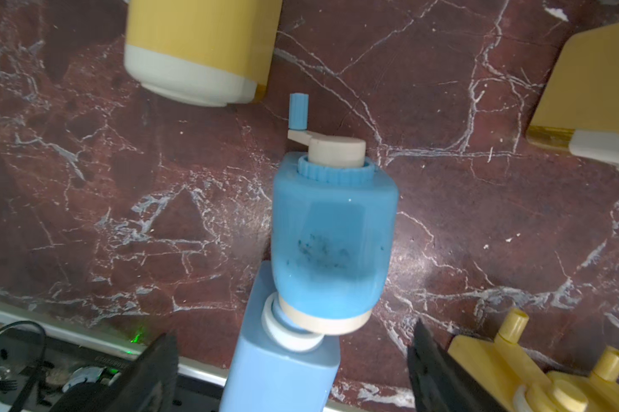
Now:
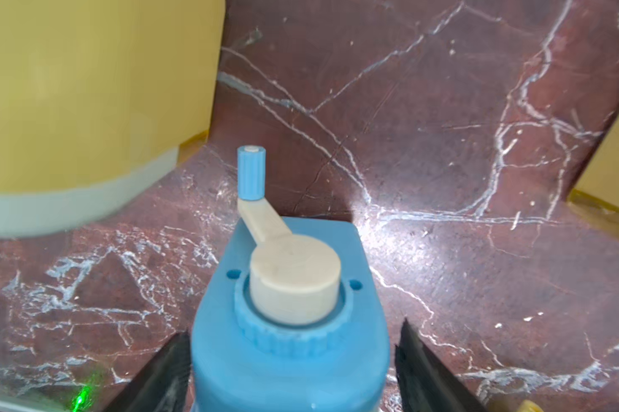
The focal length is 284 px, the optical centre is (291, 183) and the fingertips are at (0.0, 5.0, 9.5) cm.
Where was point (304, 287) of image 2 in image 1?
[345, 143]
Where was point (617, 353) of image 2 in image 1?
[584, 270]
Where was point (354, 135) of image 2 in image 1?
[368, 91]
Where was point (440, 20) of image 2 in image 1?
[424, 9]
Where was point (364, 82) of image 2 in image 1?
[374, 52]
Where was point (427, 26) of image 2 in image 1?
[416, 13]
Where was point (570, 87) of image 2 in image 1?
[517, 52]
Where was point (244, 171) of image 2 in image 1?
[294, 108]
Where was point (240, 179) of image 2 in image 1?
[290, 115]
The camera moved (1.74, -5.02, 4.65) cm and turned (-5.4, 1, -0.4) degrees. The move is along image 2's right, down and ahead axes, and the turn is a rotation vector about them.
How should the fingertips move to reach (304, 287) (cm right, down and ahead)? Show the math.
Same point in image 1: (345, 143)
Lens distortion: small
Without the rotation = (345, 143) rotated by (5.4, -1, 0.4) degrees = (341, 116)
Disparity in y = 116 - 287 = -171 px
Pixels from centre = 116 - 183 = -67 px
Depth = (focal length · move down - pixels from centre · move ahead) / disparity = (284 · (-5.02) - (-67) · 4.65) / (-171) = (-1425.68 - (-311.55)) / (-171) = -1114.13 / (-171) = 6.5 cm
Right of the camera ≈ 0.3 cm
Down from the camera ≈ 2.2 cm
Offset = (right, down, depth) - fingertips = (0.3, 2.2, 6.5) - (0.0, 5.0, 9.5) = (0.3, -2.8, -3.0) cm
Between the fingers? no
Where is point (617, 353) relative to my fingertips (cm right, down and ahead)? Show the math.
Same point in image 1: (584, 270)
Lens distortion: small
Without the rotation = (584, 270) rotated by (5.4, -1, 0.4) degrees = (567, 242)
Disparity in y = 242 - 353 = -111 px
Pixels from centre = 242 - 183 = 59 px
Depth = (focal length · move down - pixels from centre · move ahead) / disparity = (284 · (-5.02) - 59 · 4.65) / (-111) = (-1425.68 - 274.35) / (-111) = -1700.03 / (-111) = 15.3 cm
Right of the camera ≈ 17.6 cm
Down from the camera ≈ 8.6 cm
Offset = (right, down, depth) - fingertips = (17.6, 8.6, 15.3) - (0.0, 5.0, 9.5) = (17.6, 3.6, 5.8) cm
Between the fingers? no
